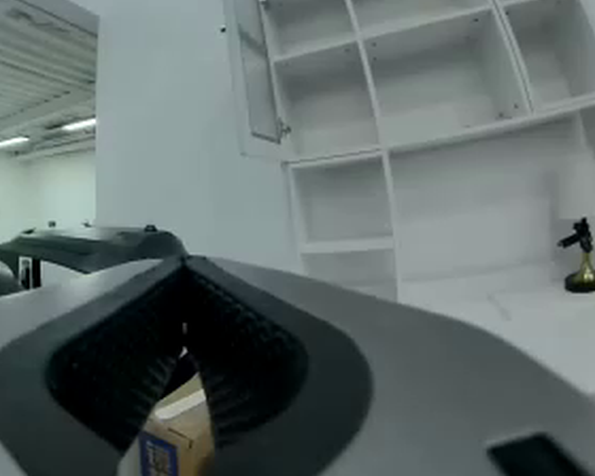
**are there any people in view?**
no, nobody

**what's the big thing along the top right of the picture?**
a white shelving unit

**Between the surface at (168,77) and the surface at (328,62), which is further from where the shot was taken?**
the surface at (168,77)

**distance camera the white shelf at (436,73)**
110.7 cm

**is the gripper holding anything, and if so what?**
can't tell for sure, but a cardboard box shows between the fingers

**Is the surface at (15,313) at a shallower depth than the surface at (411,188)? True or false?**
true

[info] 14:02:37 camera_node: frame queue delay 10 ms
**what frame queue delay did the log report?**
the log reported a frame queue delay of 10 ms.

